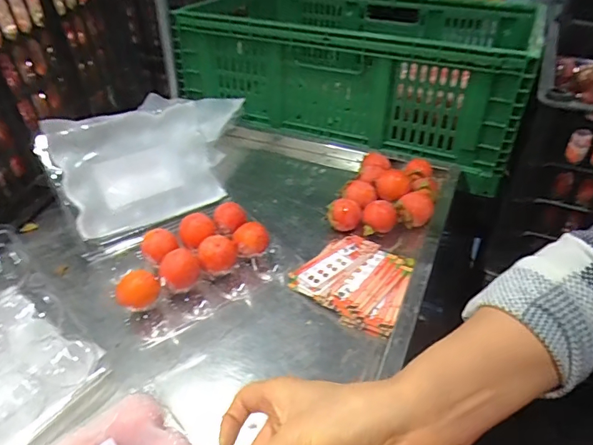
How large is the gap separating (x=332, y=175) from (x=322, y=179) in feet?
0.156

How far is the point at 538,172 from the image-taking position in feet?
2.008

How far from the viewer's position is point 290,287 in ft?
1.691

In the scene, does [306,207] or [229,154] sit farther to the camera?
[229,154]

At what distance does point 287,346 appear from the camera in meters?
0.450

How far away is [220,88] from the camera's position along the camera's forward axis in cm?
84.2

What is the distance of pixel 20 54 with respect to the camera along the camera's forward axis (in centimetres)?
58.1

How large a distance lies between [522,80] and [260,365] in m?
0.517

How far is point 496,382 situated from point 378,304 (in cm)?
19.3

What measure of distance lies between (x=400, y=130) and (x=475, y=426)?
1.787 feet

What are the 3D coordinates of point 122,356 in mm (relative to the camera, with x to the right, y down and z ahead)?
(-171, 132, 443)

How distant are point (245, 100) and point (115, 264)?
1.413 feet

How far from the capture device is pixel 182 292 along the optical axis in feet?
1.592

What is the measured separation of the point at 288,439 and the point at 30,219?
1.707 ft

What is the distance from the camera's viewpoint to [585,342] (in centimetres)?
31.1

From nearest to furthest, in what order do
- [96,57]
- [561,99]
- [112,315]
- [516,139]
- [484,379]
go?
[484,379], [112,315], [561,99], [516,139], [96,57]

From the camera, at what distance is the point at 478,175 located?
0.708 m

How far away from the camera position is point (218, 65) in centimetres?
81.4

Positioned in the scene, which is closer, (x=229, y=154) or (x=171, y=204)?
(x=171, y=204)

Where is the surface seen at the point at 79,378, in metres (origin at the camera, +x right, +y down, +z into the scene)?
(-0.181, 0.130, 0.376)

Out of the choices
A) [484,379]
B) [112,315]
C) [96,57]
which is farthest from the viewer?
[96,57]

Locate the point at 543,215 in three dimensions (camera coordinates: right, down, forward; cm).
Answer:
(35.2, -1.0, 64.3)

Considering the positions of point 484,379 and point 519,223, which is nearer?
point 484,379
